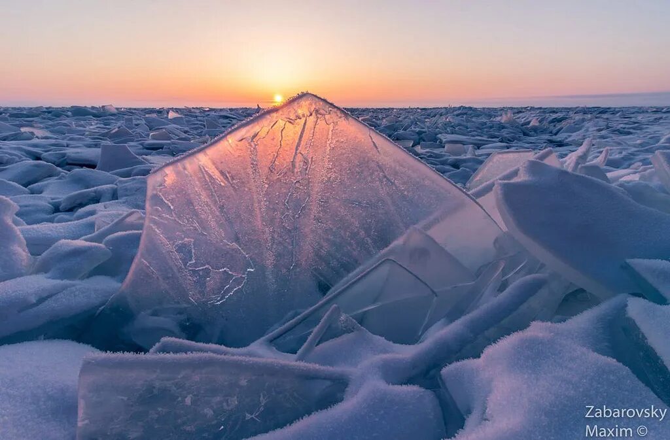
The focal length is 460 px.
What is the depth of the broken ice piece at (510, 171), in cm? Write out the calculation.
Edges: (550, 148), (490, 216)
Physical size ≈ 25.7 cm
Apparent size = √((550 - 490)² + (216 - 148)²) = 91 px
Distance from the camera = focal length × physical size / apparent size = 460 × 25.7 / 91 = 129.9 cm
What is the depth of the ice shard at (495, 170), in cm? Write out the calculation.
Edges: (465, 186), (534, 152)
Physical size ≈ 29.6 cm
Apparent size = √((534 - 465)² + (186 - 152)²) = 77 px
Distance from the camera = focal length × physical size / apparent size = 460 × 29.6 / 77 = 176.8 cm
